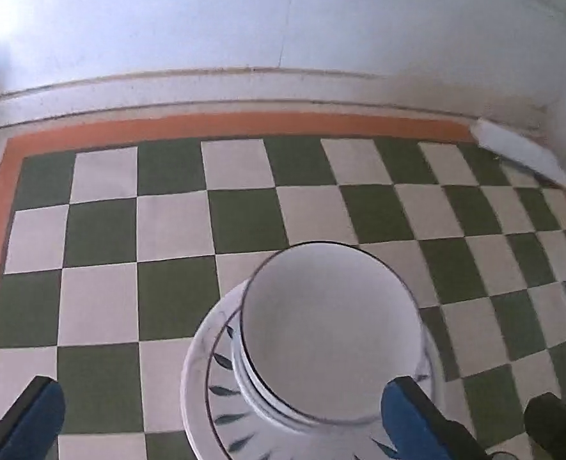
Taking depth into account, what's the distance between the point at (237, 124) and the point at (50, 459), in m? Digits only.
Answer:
0.414
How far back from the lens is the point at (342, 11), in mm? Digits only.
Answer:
425
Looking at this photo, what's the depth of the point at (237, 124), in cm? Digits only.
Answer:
47.2
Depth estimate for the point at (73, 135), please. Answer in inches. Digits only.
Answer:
16.7
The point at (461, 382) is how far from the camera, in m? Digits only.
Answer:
0.335
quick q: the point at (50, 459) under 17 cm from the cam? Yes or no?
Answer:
No.
